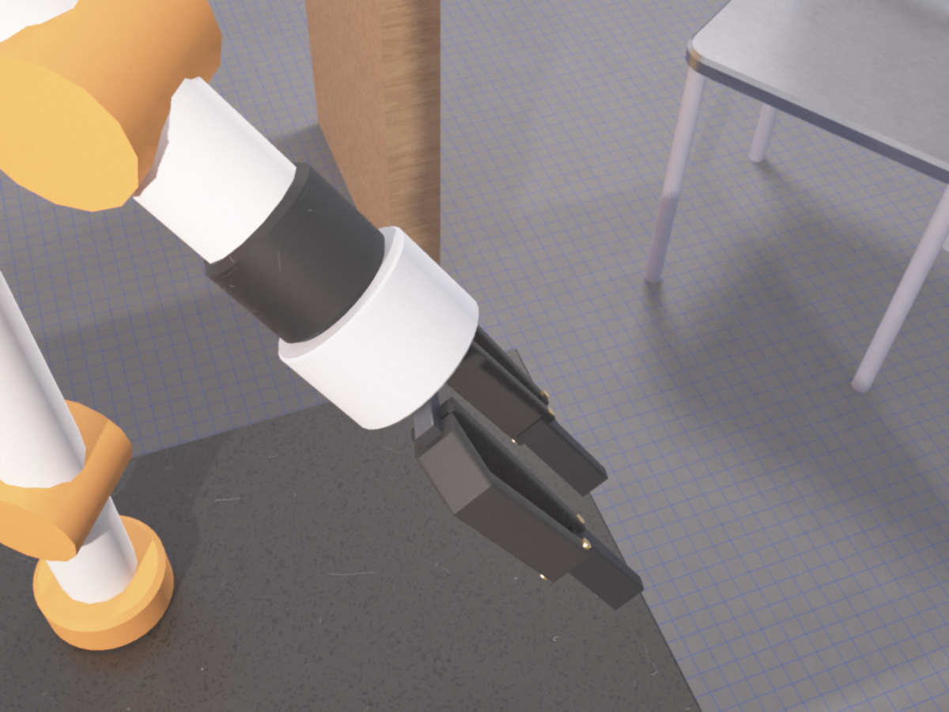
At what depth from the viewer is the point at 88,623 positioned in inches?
26.72

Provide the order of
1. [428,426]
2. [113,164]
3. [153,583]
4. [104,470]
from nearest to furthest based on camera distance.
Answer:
[113,164], [428,426], [104,470], [153,583]

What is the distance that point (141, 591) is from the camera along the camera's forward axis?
2.272ft

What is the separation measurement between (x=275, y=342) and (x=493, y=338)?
349 mm

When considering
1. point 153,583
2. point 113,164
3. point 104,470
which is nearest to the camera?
point 113,164

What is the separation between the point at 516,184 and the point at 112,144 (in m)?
1.688

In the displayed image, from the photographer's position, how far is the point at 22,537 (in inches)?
23.83

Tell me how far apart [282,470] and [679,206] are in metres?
1.345

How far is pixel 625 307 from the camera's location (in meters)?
1.837

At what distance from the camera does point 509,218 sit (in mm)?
1958

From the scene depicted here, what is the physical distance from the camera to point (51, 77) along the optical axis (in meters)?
0.337

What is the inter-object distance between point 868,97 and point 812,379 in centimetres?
47.5

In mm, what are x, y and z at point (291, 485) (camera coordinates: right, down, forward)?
(-129, 91, 783)

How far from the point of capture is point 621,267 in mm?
1892

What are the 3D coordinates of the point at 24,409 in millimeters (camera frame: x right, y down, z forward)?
(-218, 26, 539)

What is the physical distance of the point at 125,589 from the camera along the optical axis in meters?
0.693

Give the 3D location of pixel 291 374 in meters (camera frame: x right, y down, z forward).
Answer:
(-0.286, 0.029, 1.734)

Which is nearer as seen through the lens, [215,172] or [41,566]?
[215,172]

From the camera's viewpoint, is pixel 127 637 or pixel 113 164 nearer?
pixel 113 164

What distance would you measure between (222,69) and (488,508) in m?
1.964

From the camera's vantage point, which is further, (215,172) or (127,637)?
(127,637)

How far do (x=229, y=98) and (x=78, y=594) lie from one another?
1.615 m

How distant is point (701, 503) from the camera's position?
160.7cm
